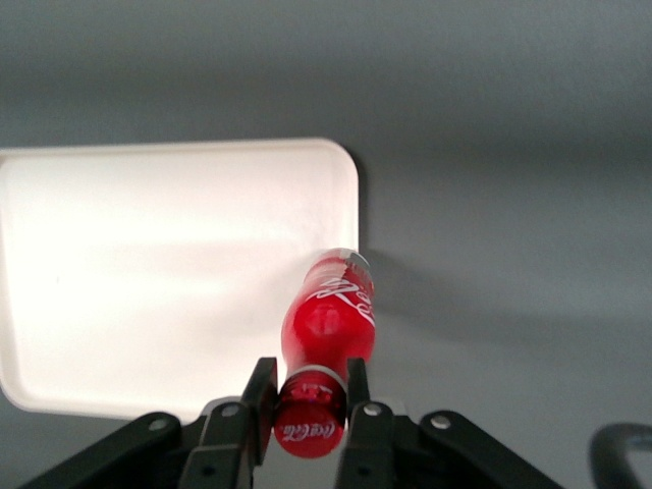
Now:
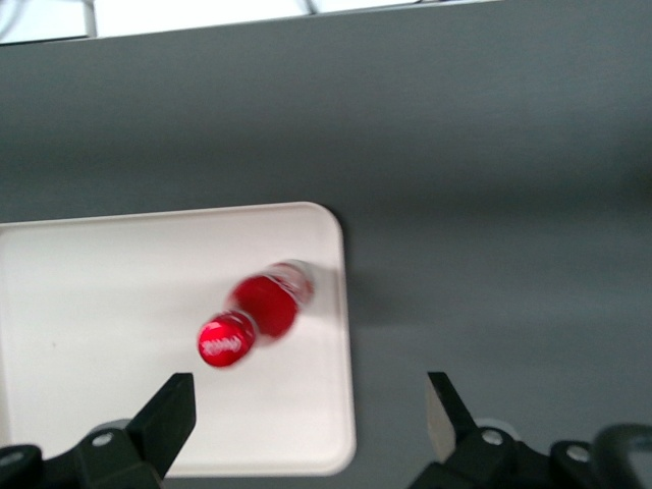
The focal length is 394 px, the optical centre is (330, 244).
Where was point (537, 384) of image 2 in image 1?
[566, 361]
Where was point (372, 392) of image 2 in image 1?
[381, 354]
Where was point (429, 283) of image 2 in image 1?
[454, 241]
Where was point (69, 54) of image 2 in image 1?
out of view
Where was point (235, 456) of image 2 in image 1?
hidden
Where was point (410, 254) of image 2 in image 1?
[435, 207]
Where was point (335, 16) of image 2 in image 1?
out of view
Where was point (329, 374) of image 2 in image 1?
hidden
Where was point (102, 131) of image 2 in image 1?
[106, 52]
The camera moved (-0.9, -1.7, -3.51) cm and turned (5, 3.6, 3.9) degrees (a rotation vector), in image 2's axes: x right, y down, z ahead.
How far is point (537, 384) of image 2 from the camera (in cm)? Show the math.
In image 1: (566, 361)
Lens distortion: small
Without the rotation = (566, 361) rotated by (-5, -3.6, -3.9) degrees = (548, 379)
Shift in x = 548 - 537 = 11 px
Pixels from centre = 548 - 330 = 218 px
Depth = (focal length × move right - pixels from centre × move ahead) / shift = (394 × (-0.9) - 218 × (-3.51)) / 11 = (-354.6 - (-765.18)) / 11 = 410.58 / 11 = 37.3 cm
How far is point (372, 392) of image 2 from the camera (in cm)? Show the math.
In image 1: (381, 354)
Lens distortion: small
Without the rotation = (381, 354) rotated by (-5, -3.6, -3.9) degrees = (366, 388)
Shift in x = 366 - 372 = -6 px, too small to triangulate
Depth by eye ≈ 38.7 cm
